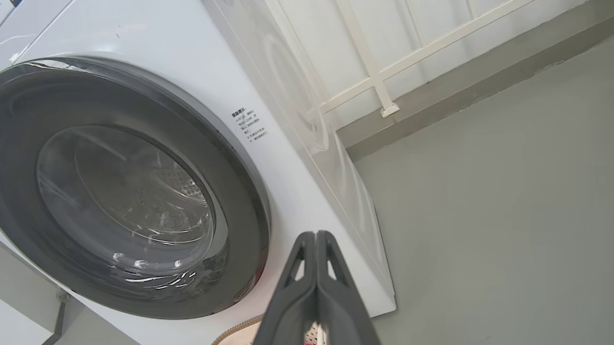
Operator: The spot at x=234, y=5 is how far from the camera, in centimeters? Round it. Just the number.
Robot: 49
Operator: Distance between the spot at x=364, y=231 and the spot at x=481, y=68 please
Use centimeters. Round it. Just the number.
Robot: 98
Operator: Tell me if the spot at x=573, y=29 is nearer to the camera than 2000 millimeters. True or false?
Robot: True.
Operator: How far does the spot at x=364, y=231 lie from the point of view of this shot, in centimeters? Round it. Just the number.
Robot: 62
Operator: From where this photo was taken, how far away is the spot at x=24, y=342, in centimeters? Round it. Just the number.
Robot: 137
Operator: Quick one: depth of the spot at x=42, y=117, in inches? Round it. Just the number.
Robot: 17
